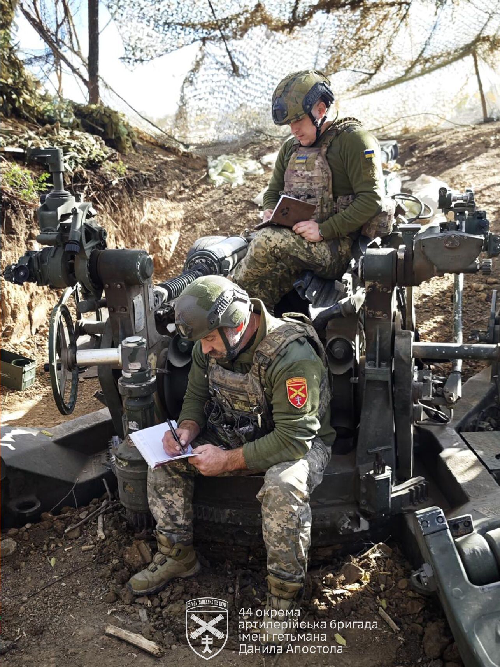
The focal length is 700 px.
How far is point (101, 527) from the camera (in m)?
4.43
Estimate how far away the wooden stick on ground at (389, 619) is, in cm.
358.4
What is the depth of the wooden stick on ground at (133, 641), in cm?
347.5
